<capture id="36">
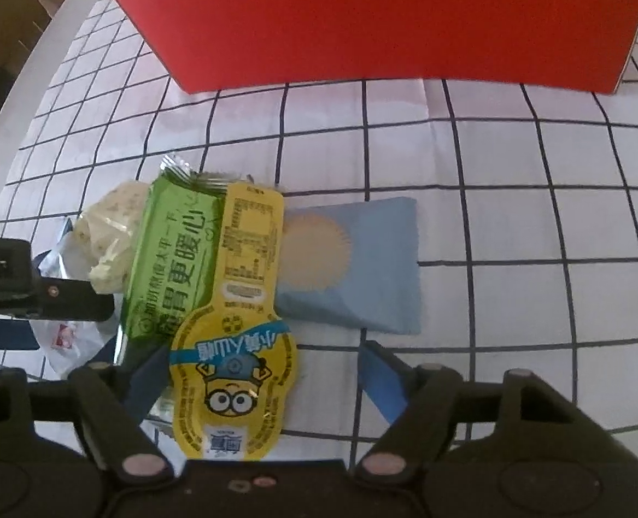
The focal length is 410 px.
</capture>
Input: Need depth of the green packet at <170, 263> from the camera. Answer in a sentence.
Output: Measured from the camera, the green packet at <170, 263> is 155 millimeters away.
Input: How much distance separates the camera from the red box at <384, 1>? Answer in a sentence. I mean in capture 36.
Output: The red box at <384, 1> is at a depth of 158 millimeters.
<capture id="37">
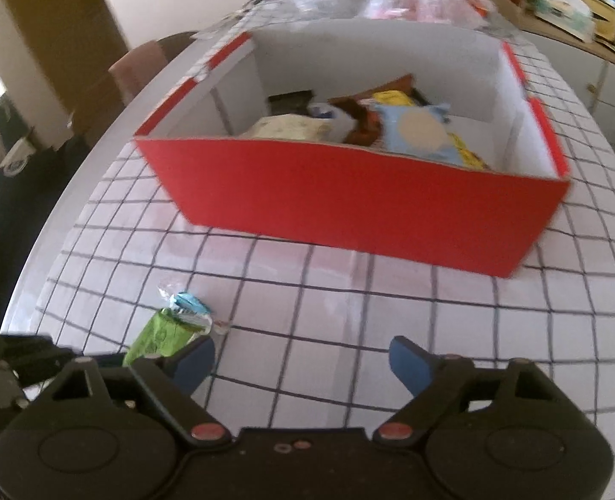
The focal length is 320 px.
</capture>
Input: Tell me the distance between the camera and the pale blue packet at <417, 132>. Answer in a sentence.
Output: The pale blue packet at <417, 132> sits 197 millimeters from the camera.
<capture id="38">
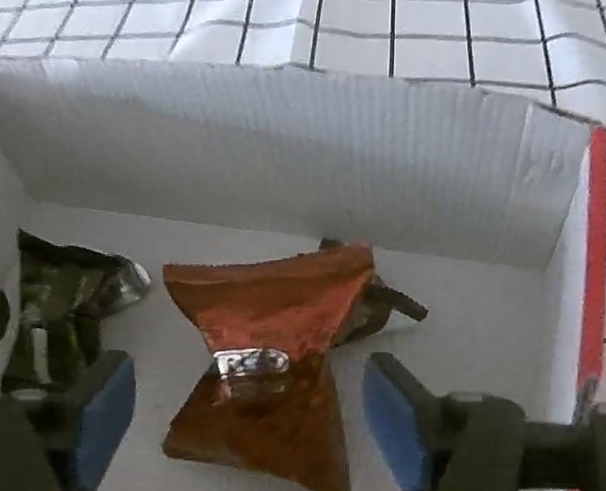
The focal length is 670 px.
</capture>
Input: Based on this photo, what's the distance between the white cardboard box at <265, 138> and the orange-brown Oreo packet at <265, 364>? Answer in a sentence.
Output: As the crow flies, the white cardboard box at <265, 138> to the orange-brown Oreo packet at <265, 364> is 91 millimeters.
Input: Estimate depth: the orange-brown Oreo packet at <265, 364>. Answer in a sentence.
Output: Relative to the camera, the orange-brown Oreo packet at <265, 364> sits at a depth of 232 millimeters.
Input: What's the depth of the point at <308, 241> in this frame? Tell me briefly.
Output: The depth of the point at <308, 241> is 321 millimeters.
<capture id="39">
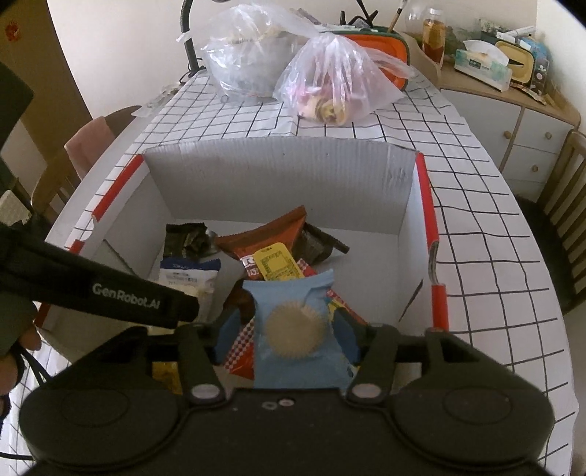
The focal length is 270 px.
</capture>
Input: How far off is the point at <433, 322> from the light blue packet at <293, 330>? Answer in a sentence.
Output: Taking depth into account, the light blue packet at <293, 330> and the point at <433, 322> are 80 millimeters apart.
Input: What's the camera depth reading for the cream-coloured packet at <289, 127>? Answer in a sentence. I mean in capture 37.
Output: The estimated depth of the cream-coloured packet at <289, 127> from the camera is 231 millimeters.
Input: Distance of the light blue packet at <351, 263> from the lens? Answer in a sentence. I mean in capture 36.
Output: Along the camera's viewing axis, the light blue packet at <351, 263> is 176 millimeters out.
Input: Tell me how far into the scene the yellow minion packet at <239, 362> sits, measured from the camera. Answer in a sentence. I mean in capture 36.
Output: The camera sees the yellow minion packet at <239, 362> at a depth of 153 millimeters.
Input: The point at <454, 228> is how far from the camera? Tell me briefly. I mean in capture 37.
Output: The camera depth at the point at <454, 228> is 169 millimeters.
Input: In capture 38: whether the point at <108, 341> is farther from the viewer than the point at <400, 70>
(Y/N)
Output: N
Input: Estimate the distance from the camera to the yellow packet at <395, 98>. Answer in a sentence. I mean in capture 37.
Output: The distance between the camera and the yellow packet at <395, 98> comes out to 235 millimeters.
